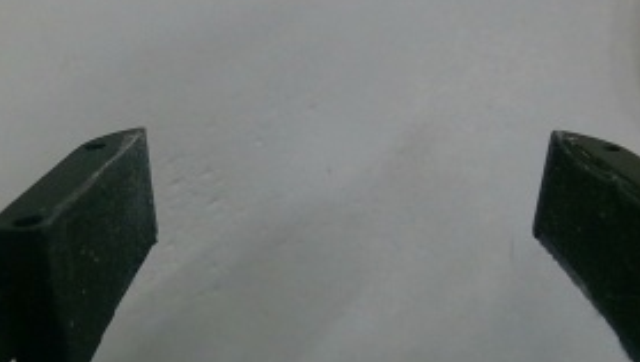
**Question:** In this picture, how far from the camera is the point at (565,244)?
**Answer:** approx. 9.5 centimeters

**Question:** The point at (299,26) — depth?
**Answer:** approx. 16.4 centimeters

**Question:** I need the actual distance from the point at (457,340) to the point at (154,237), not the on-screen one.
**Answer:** approx. 8.0 centimeters

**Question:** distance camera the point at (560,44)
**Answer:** approx. 17.0 centimeters

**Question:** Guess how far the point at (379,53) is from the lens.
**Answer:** approx. 16.2 centimeters

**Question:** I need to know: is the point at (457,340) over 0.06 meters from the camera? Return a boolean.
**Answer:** true

